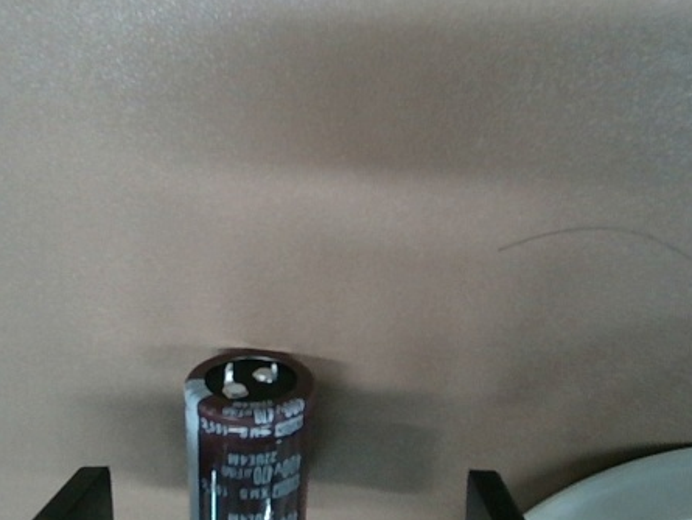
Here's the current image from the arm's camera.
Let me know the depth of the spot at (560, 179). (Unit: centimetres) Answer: Its depth is about 13.7cm.
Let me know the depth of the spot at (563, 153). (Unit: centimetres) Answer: Its depth is about 13.6cm.
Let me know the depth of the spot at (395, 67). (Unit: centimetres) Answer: Its depth is about 13.1cm.
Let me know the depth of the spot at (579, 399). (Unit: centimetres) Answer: Its depth is about 15.4cm.
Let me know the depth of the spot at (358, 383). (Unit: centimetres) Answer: Its depth is about 15.5cm.
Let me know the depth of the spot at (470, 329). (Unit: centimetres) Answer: Its depth is about 14.9cm.
